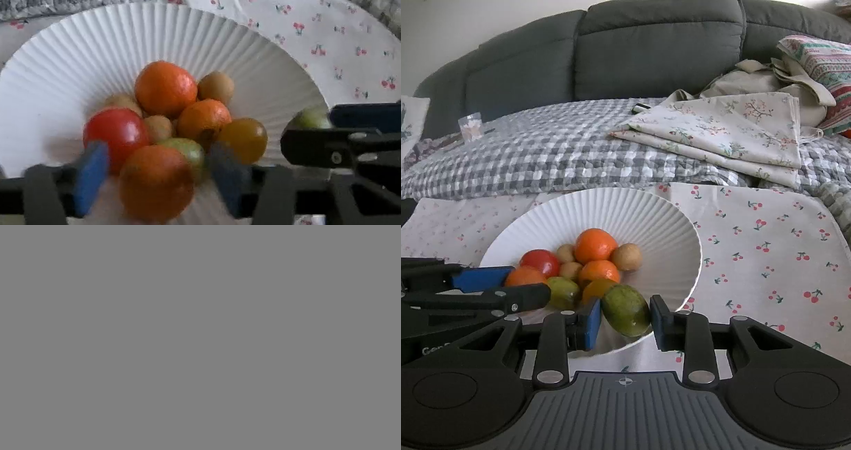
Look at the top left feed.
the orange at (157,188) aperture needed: 3.4 centimetres
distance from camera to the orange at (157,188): 14.8 centimetres
